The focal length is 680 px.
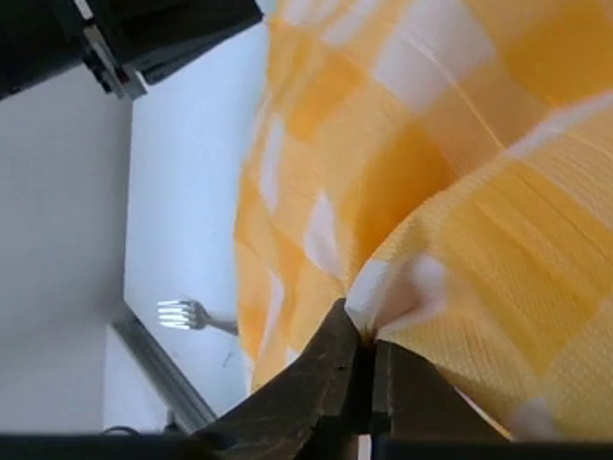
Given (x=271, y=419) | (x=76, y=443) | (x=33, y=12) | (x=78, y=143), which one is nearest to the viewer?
(x=76, y=443)

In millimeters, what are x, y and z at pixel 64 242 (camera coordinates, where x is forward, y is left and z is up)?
(804, 269, -13)

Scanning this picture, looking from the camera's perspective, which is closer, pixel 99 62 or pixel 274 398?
pixel 274 398

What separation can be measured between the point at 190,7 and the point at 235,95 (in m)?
0.154

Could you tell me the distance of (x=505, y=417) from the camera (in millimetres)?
115

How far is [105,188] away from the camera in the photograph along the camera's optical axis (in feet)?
2.635

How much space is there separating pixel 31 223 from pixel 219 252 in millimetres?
287

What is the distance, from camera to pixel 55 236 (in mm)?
797

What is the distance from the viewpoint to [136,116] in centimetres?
74.8

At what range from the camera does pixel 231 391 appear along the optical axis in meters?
0.604

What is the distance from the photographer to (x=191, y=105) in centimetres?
62.5

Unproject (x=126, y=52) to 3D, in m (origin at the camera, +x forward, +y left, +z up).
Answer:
(0.382, 0.096, 0.096)

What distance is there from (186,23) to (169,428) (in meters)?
0.452

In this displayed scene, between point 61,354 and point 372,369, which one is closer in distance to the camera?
point 372,369

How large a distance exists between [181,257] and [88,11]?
1.042ft

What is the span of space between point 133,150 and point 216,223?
213 mm

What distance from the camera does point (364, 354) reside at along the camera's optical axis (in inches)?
4.40

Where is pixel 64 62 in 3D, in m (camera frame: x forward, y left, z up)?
(0.396, 0.133, 0.093)

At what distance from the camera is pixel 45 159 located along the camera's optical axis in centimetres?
76.0

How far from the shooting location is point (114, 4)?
392mm

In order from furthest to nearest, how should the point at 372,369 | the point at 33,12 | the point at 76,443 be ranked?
1. the point at 33,12
2. the point at 372,369
3. the point at 76,443

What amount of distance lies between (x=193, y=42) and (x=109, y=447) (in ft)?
1.268

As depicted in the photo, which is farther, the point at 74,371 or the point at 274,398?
the point at 74,371
